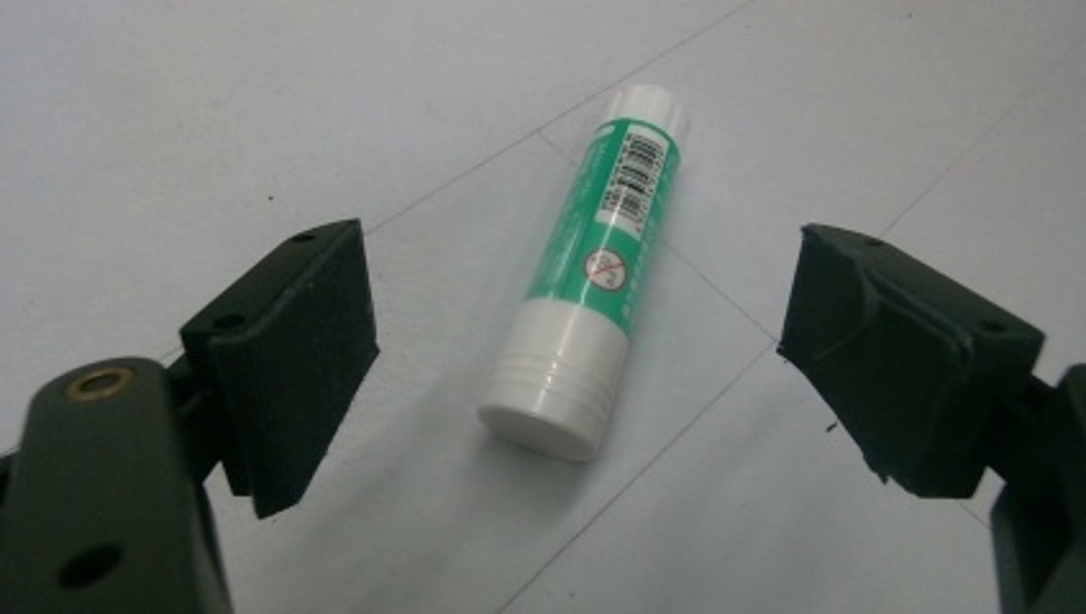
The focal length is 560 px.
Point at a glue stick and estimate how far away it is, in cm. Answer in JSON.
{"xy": [549, 402], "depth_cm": 10.7}
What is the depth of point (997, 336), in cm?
6.5
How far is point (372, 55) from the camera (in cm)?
18.3
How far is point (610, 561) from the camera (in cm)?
11.6
